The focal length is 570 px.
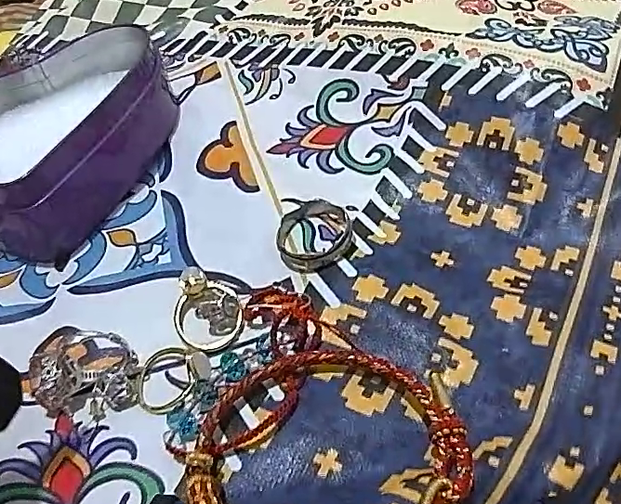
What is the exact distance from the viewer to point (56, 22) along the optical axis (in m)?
0.287

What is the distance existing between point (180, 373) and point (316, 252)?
0.051m

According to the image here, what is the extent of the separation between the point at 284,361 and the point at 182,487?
39mm

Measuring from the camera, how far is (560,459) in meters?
0.112

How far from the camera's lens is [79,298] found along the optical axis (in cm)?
16.3

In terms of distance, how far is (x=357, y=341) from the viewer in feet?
0.465

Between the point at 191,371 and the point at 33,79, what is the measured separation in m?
0.154

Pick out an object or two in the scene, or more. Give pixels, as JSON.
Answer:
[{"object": "silver ring", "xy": [312, 235]}, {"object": "gold ring", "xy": [205, 312]}]

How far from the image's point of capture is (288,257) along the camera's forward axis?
0.535ft

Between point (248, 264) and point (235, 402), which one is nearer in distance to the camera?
point (235, 402)

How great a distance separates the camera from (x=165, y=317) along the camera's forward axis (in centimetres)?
15.5

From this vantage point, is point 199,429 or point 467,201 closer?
point 199,429

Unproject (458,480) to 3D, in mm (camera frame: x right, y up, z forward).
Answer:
(30, -46, 108)

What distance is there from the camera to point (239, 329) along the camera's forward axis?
15.0 cm

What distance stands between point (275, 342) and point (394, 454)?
43mm

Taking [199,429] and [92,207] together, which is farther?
[92,207]

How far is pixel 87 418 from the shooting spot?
0.136m

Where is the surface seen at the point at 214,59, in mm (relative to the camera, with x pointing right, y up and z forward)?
(-42, 85, 240)
